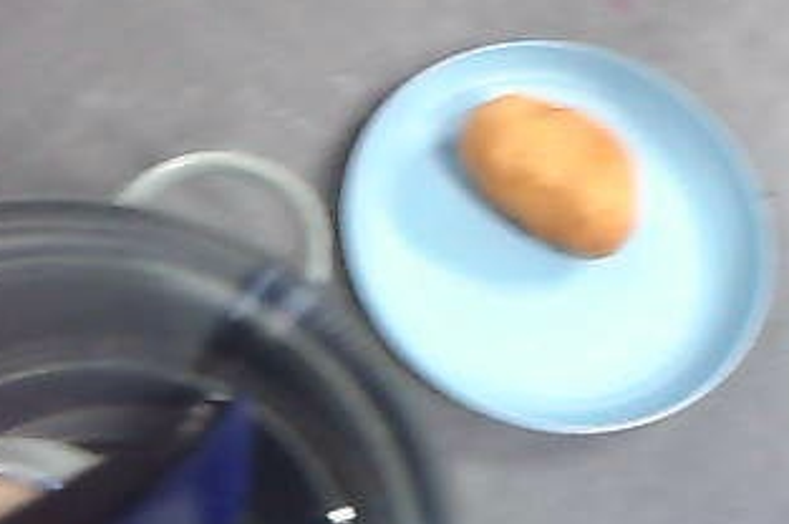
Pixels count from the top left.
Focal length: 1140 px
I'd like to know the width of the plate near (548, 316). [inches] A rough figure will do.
about 8 in

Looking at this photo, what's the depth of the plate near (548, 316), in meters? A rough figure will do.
about 0.52 m

